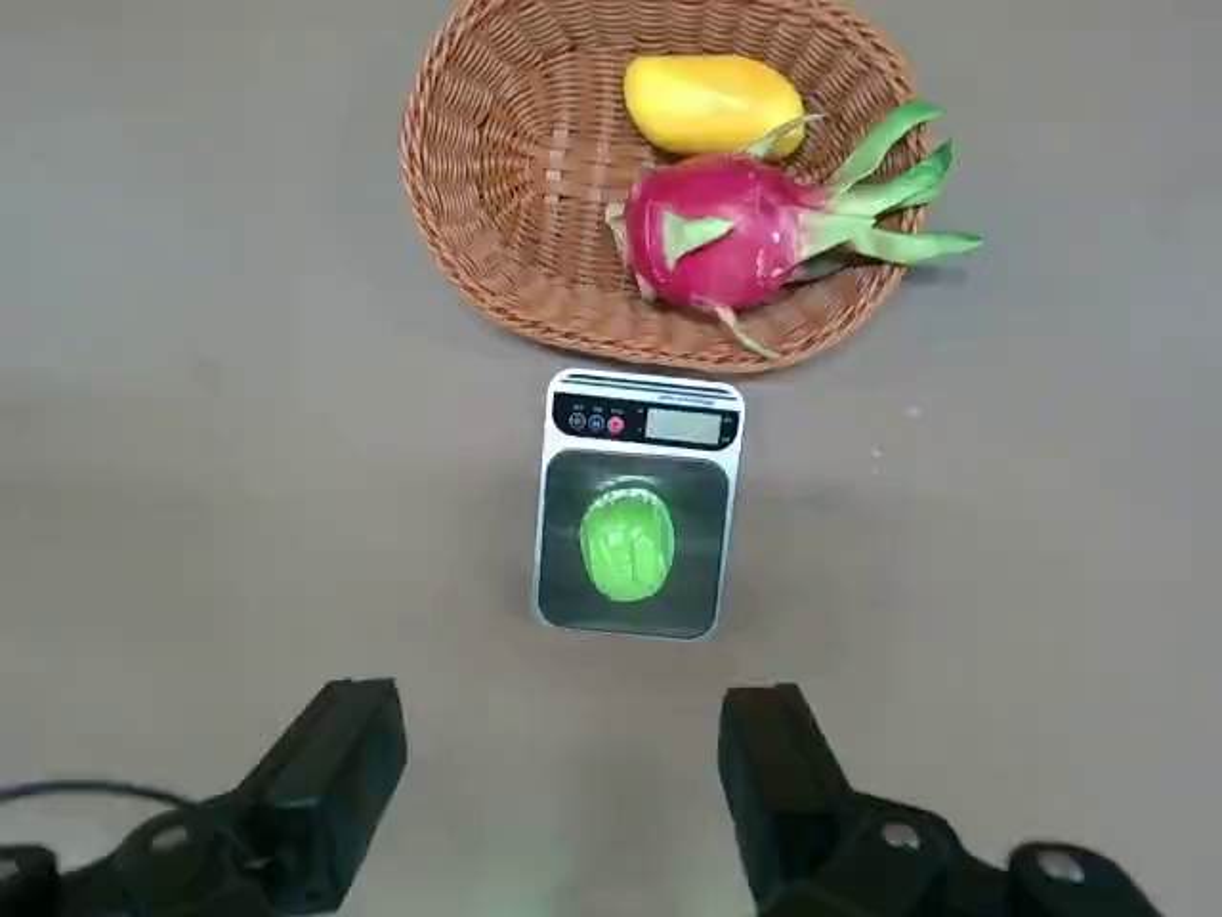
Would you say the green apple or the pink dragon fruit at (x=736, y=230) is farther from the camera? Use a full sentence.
Of the green apple and the pink dragon fruit at (x=736, y=230), the camera is farther from the green apple.

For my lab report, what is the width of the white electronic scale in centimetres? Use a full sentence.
The breadth of the white electronic scale is about 14 cm.

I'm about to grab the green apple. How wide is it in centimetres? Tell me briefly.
For the green apple, the width is 7 cm.

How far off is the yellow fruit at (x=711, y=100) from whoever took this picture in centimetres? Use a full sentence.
Relative to the camera, the yellow fruit at (x=711, y=100) sits at a depth of 47 cm.

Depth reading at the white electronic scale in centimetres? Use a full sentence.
The distance between the lens and the white electronic scale is 56 cm.

